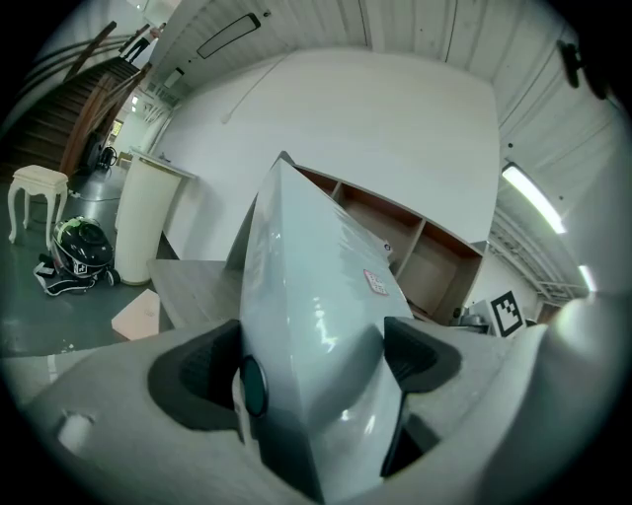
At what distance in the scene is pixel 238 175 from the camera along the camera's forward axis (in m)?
0.820

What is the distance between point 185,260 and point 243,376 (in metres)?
0.649

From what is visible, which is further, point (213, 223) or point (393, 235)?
point (213, 223)

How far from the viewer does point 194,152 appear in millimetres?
1039

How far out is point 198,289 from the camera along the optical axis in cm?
41.0

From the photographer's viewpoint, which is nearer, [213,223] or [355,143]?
[355,143]

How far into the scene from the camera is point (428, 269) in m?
0.503

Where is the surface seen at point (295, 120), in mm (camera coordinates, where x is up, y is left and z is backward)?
(795, 126, -730)

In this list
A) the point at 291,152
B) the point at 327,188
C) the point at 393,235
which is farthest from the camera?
the point at 291,152

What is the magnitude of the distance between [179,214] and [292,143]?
1.127 meters

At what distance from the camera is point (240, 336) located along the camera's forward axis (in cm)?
7.8

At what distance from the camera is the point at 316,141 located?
0.682 meters

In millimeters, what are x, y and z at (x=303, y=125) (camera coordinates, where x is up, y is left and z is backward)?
(729, 75, -711)

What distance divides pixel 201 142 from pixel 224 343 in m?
1.781

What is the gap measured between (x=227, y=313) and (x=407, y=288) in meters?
0.642

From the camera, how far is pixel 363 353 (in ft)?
0.256

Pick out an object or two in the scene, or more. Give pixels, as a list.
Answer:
- folder (306, 286)

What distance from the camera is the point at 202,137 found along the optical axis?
40.41 inches
